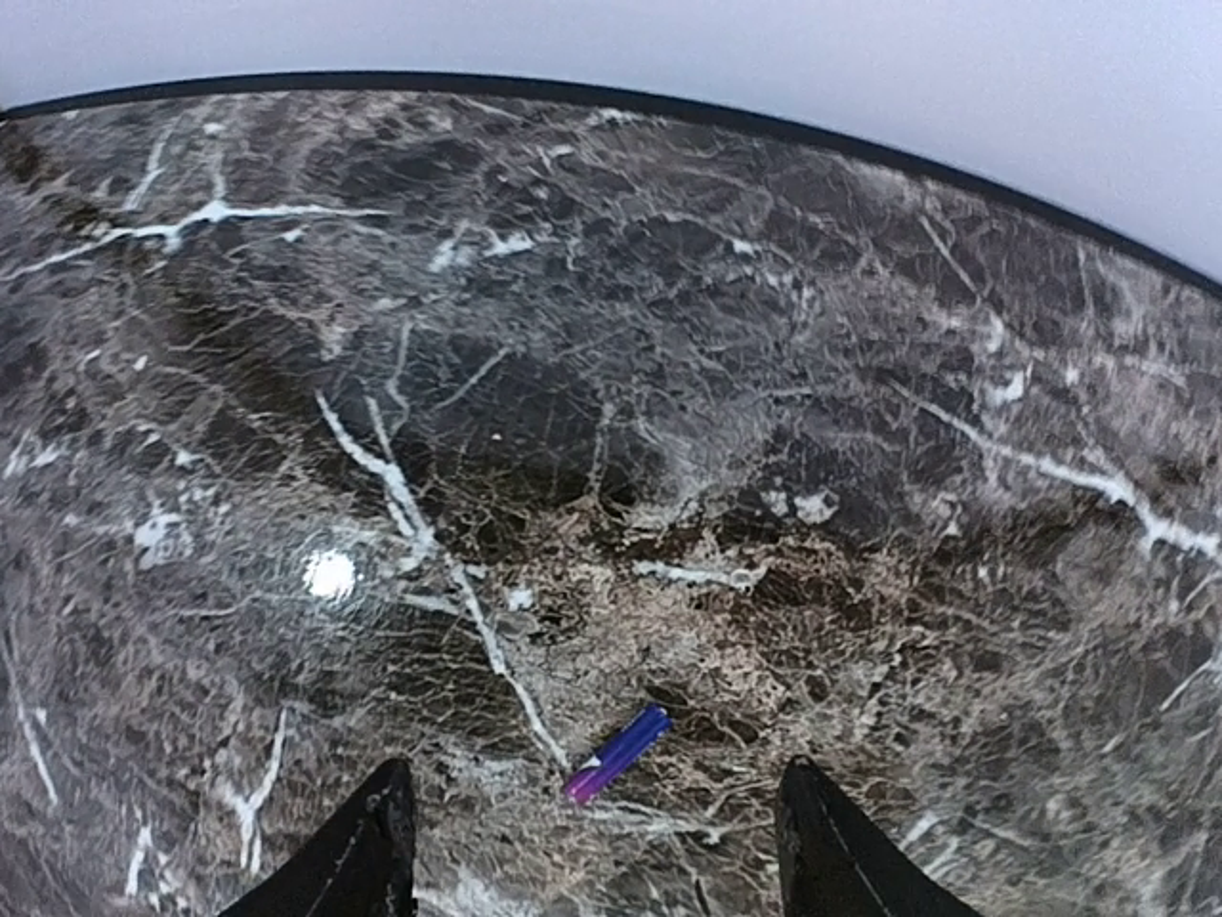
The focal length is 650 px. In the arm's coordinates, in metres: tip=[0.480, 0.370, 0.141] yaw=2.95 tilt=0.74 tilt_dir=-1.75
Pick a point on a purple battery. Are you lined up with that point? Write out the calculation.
Purple battery: pixel (631, 744)
Where the gripper would land if it went straight down: (602, 719)
Gap right in the picture ≈ 0.010 m
Gap up in the picture ≈ -0.007 m
Picture right, in the arm's axes = (cos(yaw), sin(yaw)) = (cos(2.95), sin(2.95)) = (-0.982, 0.190)
Picture up, in the arm's axes = (-sin(yaw), cos(yaw)) = (-0.190, -0.982)
Move = gap right × picture right + gap up × picture up = 0.010 × (-0.982, 0.190) + (-0.007) × (-0.190, -0.982) = (-0.008, 0.009) m
Goal = tip + move = (0.480, 0.370) + (-0.008, 0.009) = (0.472, 0.379) m
Distance to move = √((-0.008)² + 0.009²) = 0.012 m
Lined up (within 0.02 m)? 0.012 < 0.02, so yes
